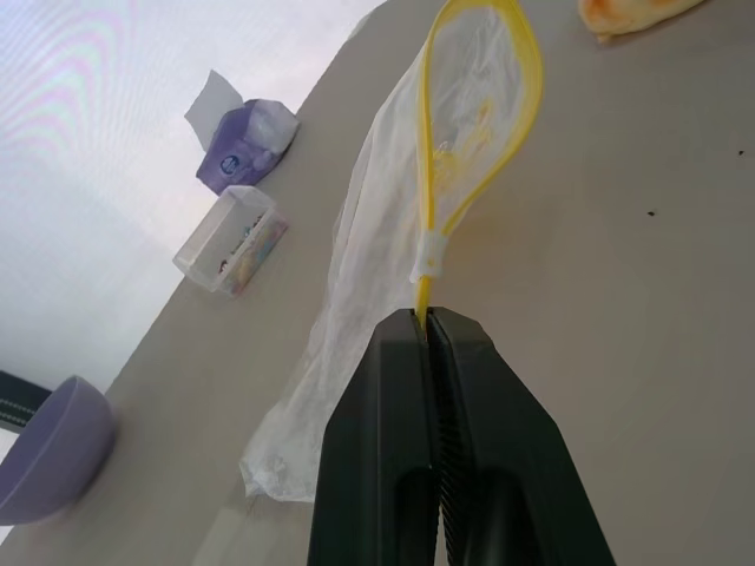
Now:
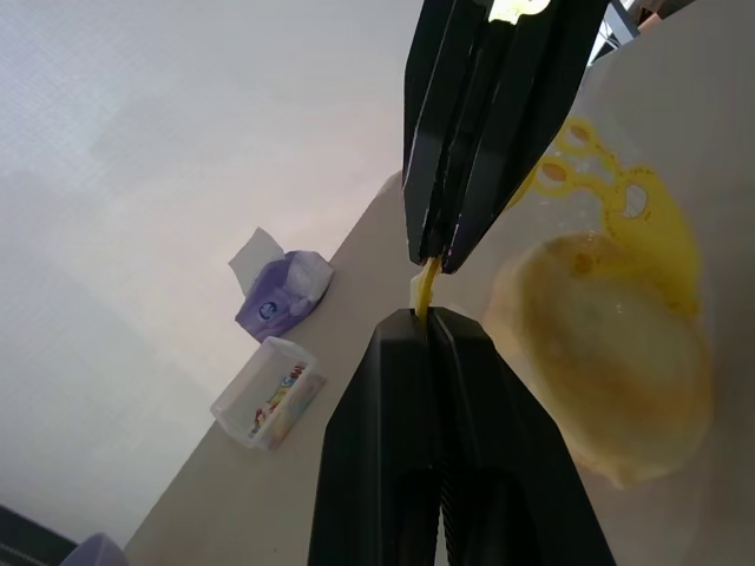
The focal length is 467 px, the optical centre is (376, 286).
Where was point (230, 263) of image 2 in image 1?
[186, 116]
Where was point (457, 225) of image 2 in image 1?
moved
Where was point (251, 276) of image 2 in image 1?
[210, 129]
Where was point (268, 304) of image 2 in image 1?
[229, 158]
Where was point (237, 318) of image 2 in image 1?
[198, 175]
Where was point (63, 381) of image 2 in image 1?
[21, 245]
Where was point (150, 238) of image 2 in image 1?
[94, 89]
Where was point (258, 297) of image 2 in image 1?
[219, 151]
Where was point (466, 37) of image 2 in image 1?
moved
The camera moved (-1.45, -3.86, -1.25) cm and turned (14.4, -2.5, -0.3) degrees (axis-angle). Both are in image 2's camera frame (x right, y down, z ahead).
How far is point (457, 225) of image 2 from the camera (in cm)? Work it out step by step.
Same point in image 1: it moved, so can't triangulate
Depth ≈ 9.6 cm
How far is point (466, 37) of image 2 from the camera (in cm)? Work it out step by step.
Same point in image 1: it moved, so can't triangulate
Depth ≈ 8.9 cm
